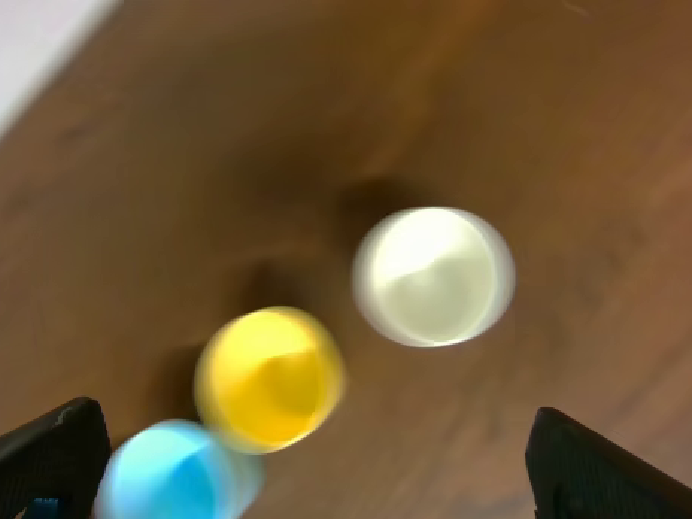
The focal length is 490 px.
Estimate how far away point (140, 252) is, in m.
0.40
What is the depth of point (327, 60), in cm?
40.1
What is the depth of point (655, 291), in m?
0.30
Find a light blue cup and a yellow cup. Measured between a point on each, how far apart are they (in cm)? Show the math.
Light blue cup: at (181, 485), depth ≈ 28.6 cm
Yellow cup: at (270, 378), depth ≈ 29.6 cm
Gap across the image ≈ 8.1 cm
Depth gap = 29.6 - 28.6 = 1.0 cm
Total distance = √(gap across the image² + depth gap²) = √(8.1² + 1.0²) = 8.2 cm
